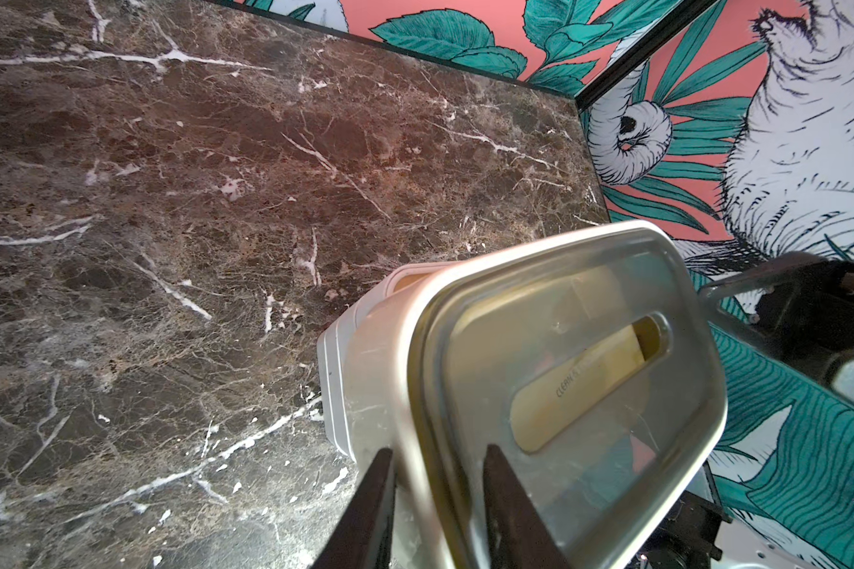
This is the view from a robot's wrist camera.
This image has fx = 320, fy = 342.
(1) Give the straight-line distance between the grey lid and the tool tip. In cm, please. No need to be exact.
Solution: 8cm
